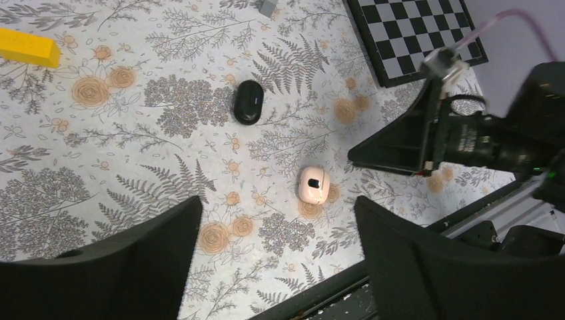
distance camera to the surface at (x=93, y=247): 0.079 m
the surface at (x=40, y=123) → the surface at (x=238, y=101) length: 0.233 m
nearest to cam (the surface at (x=486, y=87)|the surface at (x=150, y=25)): The surface at (x=150, y=25)
the surface at (x=163, y=220) depth estimate: 0.105 m
the surface at (x=486, y=87) ↔ the surface at (x=150, y=25) distance: 0.686 m
real distance the surface at (x=93, y=247) to the surface at (x=291, y=227): 0.346 m
